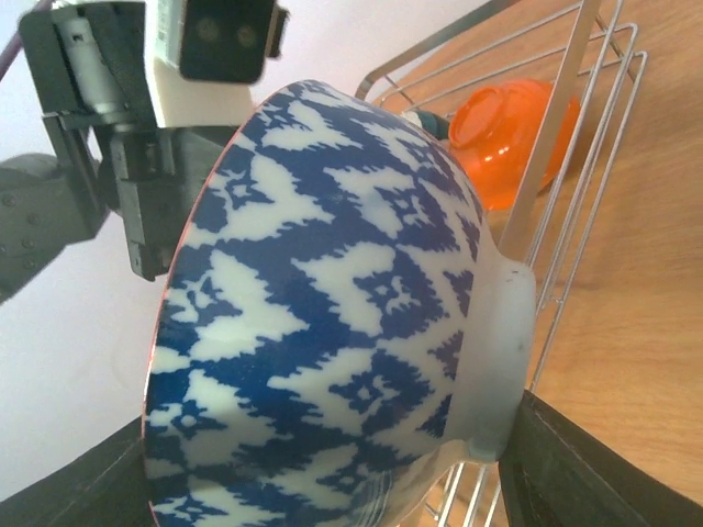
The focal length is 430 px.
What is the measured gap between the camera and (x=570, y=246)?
0.325 m

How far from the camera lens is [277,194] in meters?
0.068

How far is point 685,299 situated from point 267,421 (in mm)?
278

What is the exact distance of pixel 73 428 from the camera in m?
0.661

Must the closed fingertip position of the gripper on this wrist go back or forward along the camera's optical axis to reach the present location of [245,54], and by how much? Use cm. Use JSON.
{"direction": "forward", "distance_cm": 9.0}

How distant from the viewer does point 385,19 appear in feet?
1.976

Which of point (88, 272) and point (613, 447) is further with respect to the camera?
point (88, 272)

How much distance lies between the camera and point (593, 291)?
29.6cm

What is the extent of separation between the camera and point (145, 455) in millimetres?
65

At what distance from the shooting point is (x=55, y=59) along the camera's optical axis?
0.220 metres

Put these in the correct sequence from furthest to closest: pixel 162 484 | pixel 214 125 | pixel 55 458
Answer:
pixel 55 458
pixel 214 125
pixel 162 484

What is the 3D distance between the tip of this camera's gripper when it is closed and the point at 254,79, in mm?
159

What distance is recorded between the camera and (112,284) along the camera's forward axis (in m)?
0.718

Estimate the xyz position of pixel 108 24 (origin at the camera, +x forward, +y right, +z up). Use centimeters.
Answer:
(21.3, -12.0, 11.8)

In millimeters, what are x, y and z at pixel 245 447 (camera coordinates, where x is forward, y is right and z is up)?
(63, -15, -28)

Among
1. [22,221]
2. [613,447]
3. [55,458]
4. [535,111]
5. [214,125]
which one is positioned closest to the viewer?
[214,125]

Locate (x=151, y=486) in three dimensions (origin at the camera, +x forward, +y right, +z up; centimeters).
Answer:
(6.8, -3.1, -3.6)

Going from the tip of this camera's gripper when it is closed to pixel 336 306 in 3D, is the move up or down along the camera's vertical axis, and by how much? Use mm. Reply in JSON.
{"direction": "up", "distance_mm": 27}

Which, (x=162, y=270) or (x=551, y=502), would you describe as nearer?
(x=551, y=502)

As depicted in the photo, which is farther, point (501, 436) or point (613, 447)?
point (613, 447)

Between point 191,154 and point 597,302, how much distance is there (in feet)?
0.886

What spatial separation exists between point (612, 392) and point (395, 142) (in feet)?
0.837

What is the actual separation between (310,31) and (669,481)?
670 mm

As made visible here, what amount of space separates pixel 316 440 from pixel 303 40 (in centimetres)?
71.4

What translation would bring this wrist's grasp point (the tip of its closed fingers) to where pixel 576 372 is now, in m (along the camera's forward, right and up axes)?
(0.190, 0.151, -0.041)

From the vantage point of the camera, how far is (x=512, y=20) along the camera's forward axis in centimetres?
50.1

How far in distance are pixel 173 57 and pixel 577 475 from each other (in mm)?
187
